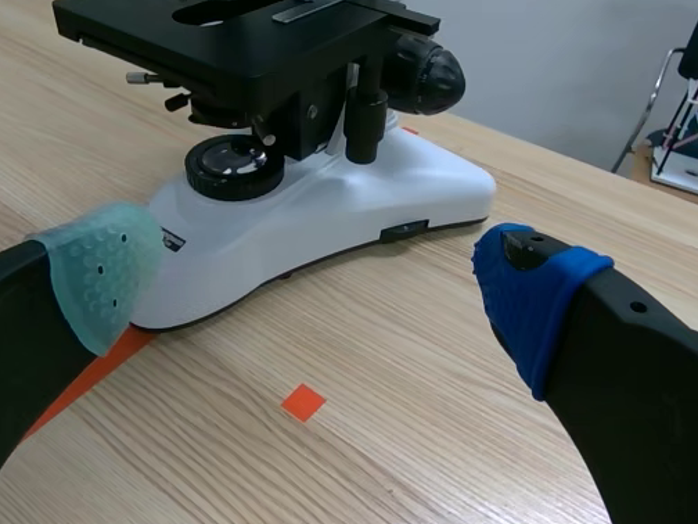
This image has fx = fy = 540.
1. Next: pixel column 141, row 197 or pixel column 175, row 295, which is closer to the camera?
pixel column 175, row 295
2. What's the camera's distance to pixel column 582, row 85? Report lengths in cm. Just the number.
132.1
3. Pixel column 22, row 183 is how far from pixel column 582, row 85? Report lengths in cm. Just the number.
127.8
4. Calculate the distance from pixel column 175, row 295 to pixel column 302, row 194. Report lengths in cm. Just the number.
10.4
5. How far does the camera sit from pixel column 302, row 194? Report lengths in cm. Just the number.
36.4
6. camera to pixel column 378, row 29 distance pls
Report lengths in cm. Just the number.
29.2
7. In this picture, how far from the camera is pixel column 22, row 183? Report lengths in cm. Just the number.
45.5
